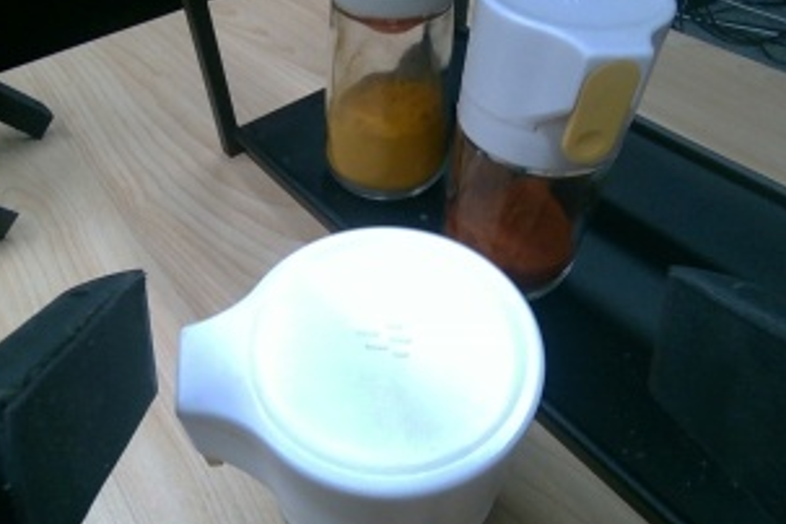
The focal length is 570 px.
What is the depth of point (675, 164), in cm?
31.5
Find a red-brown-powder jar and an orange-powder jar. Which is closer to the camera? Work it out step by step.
Red-brown-powder jar: at (546, 110), depth ≈ 17.0 cm
Orange-powder jar: at (390, 97), depth ≈ 25.3 cm
Comparison: 17.0 < 25.3
Closer to the camera: red-brown-powder jar
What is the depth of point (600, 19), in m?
0.162
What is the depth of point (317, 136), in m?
0.342
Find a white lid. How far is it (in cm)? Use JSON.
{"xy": [390, 364], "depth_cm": 10.3}
